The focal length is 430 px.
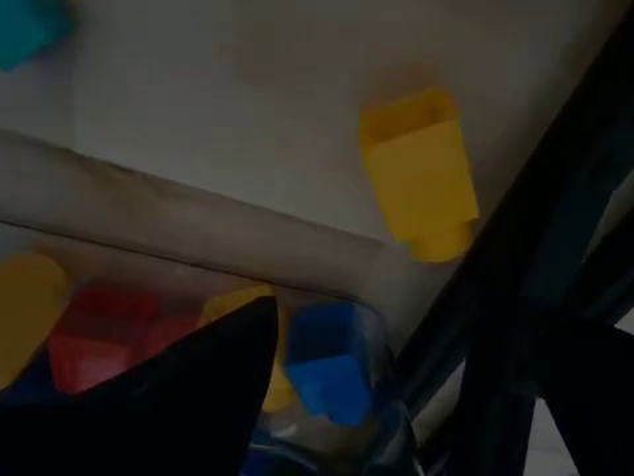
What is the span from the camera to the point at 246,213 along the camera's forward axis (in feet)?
0.60

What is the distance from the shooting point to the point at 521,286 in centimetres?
14.6

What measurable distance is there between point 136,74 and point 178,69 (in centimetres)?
1.5

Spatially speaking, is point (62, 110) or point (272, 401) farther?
point (272, 401)

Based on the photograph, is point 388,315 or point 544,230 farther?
point 388,315

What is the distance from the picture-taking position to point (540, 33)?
0.13 m

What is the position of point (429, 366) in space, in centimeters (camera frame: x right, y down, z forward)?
(5.6, 6.4, 21.0)

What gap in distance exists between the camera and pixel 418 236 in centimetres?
14.6

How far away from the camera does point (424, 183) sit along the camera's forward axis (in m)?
0.13

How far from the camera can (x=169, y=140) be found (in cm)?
16.6

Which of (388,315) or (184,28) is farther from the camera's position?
(388,315)

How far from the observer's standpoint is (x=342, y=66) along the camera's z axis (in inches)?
5.71

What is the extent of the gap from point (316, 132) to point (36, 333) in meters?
0.13

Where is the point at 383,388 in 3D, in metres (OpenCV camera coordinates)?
(0.033, 0.074, 0.209)

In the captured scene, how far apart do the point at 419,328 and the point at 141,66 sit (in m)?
0.17

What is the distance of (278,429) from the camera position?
0.28 meters

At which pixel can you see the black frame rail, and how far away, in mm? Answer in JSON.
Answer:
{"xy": [571, 198], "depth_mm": 137}

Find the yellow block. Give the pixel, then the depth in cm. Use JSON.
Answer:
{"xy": [422, 172], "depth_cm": 13.1}

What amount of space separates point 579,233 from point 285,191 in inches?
4.34
